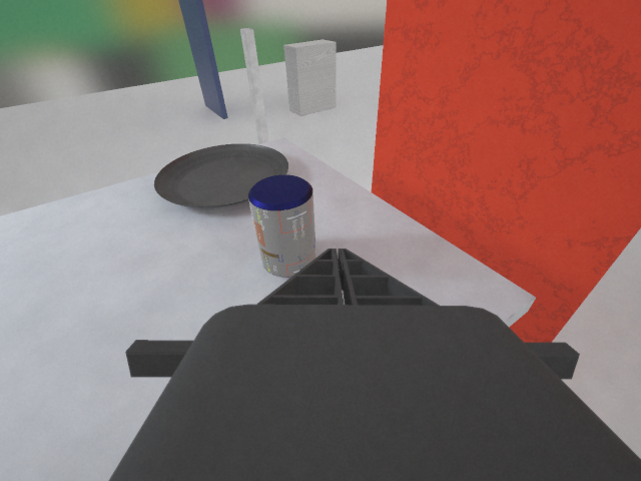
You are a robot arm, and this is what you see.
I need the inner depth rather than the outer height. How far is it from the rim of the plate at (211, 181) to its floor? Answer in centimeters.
2.0 centimetres
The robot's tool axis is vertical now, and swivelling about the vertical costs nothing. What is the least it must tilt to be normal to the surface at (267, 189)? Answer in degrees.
0 deg
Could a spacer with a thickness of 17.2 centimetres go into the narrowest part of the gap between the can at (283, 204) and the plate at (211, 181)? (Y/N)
N
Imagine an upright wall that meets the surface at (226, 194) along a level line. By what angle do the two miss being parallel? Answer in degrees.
90 deg
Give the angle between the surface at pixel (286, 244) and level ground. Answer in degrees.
90 deg
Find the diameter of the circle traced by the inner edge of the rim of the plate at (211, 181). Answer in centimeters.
23.8 centimetres
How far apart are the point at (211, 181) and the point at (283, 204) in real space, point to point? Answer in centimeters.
31.2 centimetres
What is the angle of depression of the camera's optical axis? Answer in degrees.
40 deg
